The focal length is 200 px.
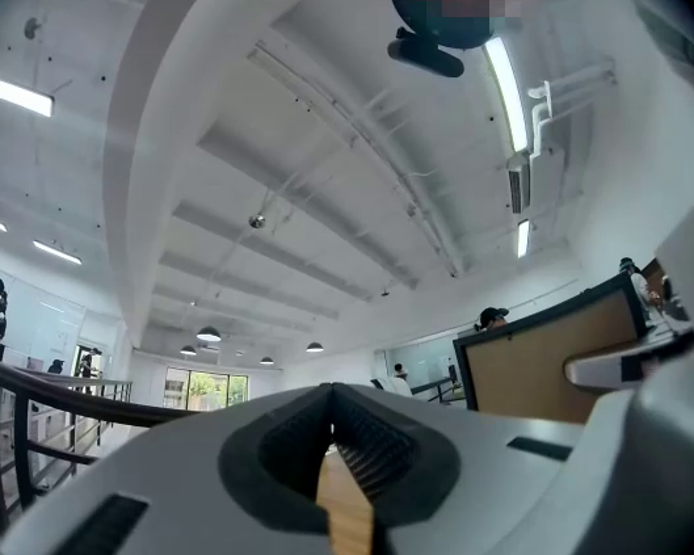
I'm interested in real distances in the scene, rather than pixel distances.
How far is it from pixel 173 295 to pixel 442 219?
20.667 ft

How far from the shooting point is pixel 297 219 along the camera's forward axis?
122.48 inches

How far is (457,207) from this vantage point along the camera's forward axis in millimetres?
2990

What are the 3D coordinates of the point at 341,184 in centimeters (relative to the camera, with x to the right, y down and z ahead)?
(-5.7, -129.9, 263.1)

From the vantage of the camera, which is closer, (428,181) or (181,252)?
(428,181)

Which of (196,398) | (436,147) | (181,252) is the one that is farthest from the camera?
(196,398)

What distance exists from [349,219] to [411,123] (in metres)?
1.71

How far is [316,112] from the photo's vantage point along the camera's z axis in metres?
1.60

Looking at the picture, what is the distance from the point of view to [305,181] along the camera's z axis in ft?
8.26

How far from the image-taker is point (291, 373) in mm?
5852

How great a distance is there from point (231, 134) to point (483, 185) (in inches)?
136.08

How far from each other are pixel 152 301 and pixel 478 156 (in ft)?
25.08

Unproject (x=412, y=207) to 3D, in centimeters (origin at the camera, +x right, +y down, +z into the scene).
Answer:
(99.5, -104.6, 287.9)

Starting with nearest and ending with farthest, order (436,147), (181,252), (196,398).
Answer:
(436,147)
(181,252)
(196,398)

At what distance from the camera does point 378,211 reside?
314.7 cm

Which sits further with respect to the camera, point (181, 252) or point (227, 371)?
point (227, 371)

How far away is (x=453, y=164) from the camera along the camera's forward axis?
7.582 feet

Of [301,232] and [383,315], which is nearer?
[301,232]

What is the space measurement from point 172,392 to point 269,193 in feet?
21.50

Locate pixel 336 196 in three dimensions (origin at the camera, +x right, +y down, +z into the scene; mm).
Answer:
(-141, -1197, 2803)

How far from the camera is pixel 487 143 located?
6.540 feet

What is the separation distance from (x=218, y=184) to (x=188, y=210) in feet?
2.69

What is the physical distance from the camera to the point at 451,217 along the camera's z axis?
10.409ft
